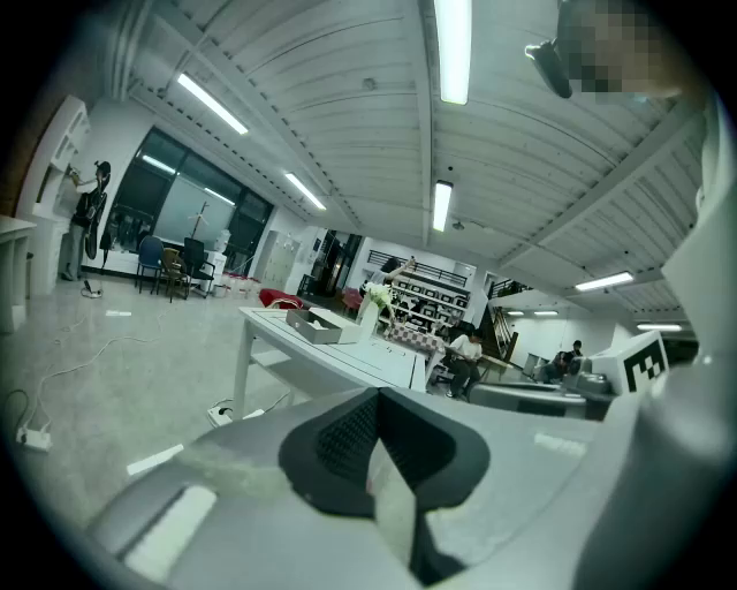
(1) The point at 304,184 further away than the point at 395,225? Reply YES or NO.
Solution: NO
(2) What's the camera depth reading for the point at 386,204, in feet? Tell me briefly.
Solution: 9.8 ft, roughly.
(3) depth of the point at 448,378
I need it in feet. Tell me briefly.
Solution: The depth is 8.2 ft.
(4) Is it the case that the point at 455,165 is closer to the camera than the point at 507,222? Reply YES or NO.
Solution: YES
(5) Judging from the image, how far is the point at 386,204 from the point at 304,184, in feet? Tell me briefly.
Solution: Best guess: 4.9 ft.
